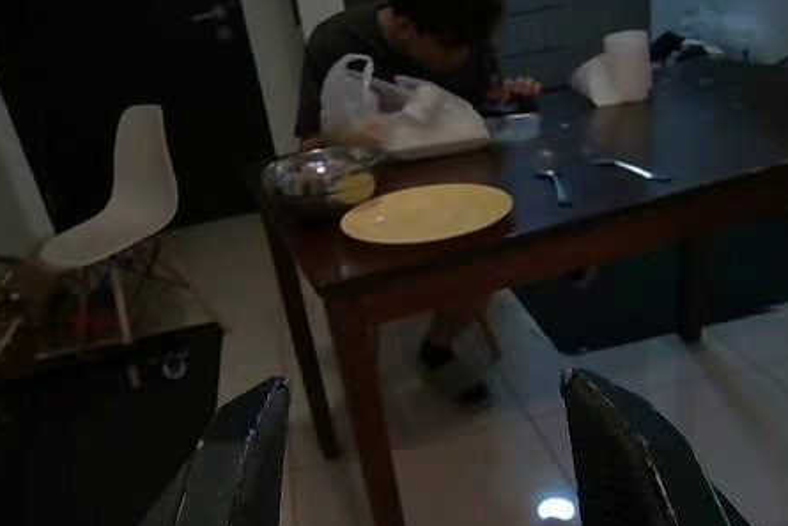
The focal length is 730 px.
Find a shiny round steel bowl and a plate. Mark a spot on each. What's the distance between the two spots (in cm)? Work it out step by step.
Shiny round steel bowl: pixel (317, 183), depth: about 93.3 cm
Plate: pixel (440, 211), depth: about 90.2 cm
Offset in the image plane: about 15.9 cm
Depth offset = 93.3 - 90.2 = 3.1 cm
Distance = sqrt(offset in the image plane^2 + depth offset^2) = sqrt(15.9^2 + 3.1^2) = 16.2 cm
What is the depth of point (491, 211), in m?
0.861
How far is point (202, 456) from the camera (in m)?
0.088
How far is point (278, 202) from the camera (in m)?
0.952
